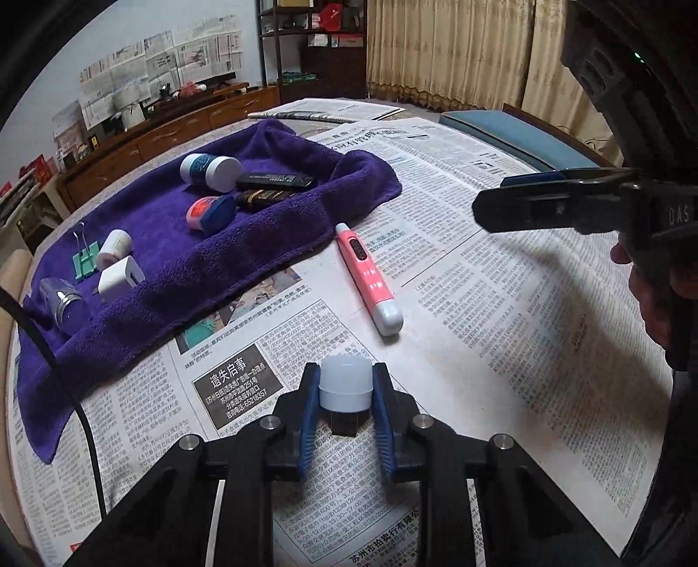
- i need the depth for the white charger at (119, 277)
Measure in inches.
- 5.2 in
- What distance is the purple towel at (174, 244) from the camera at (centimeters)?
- 18.6 cm
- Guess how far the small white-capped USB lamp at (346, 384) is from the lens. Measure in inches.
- 4.1 in
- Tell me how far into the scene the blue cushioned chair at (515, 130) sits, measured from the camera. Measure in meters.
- 0.679 m
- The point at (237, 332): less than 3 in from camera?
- no
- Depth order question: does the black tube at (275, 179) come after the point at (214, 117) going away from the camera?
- no
